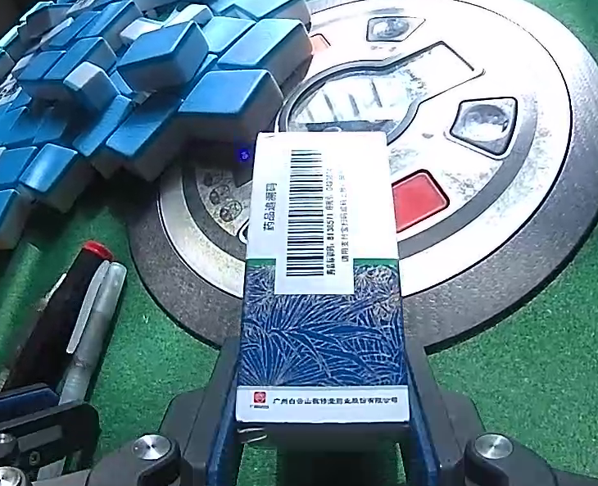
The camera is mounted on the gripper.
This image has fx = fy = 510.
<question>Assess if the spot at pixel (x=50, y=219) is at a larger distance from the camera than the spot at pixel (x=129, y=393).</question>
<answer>yes</answer>
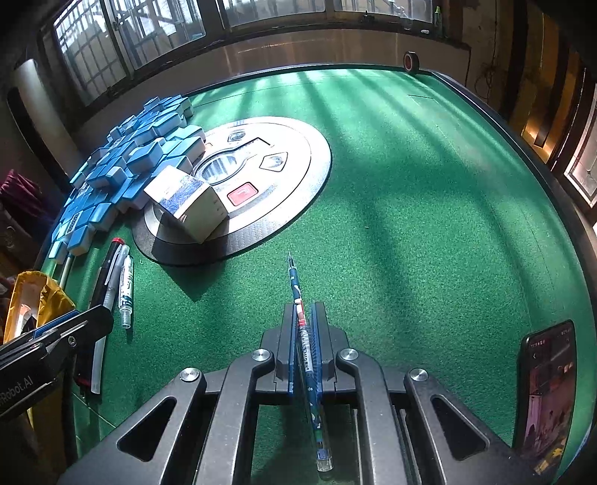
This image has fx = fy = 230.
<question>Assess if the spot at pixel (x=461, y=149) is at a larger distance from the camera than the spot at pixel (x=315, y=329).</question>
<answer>yes</answer>
